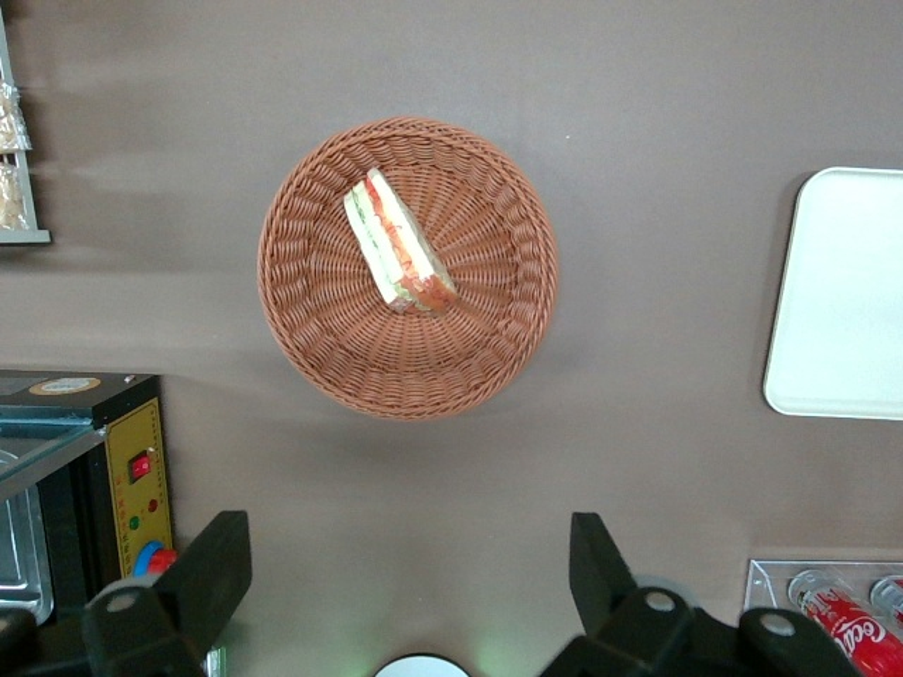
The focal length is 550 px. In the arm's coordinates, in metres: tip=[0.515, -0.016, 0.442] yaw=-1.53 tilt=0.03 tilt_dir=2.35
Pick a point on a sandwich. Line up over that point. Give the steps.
Sandwich: pixel (409, 274)
Where the gripper would land: (450, 319)
Gap right in the picture ~ -0.030 m
Gap up in the picture ~ 0.055 m
Picture right, in the arm's axes = (cos(yaw), sin(yaw)) = (cos(-1.53), sin(-1.53)) = (0.041, -0.999)
Picture up, in the arm's axes = (-sin(yaw), cos(yaw)) = (0.999, 0.041)
Move = gap right * picture right + gap up * picture up = -0.030 * (0.041, -0.999) + 0.055 * (0.999, 0.041) = (0.054, 0.032) m
Target = tip + move = (0.515, -0.016) + (0.054, 0.032) = (0.569, 0.016) m
Distance to move = sqrt(0.054**2 + 0.032**2) = 0.063 m
Lined up before the move (within 0.02 m)? 0.063 >= 0.02, so no
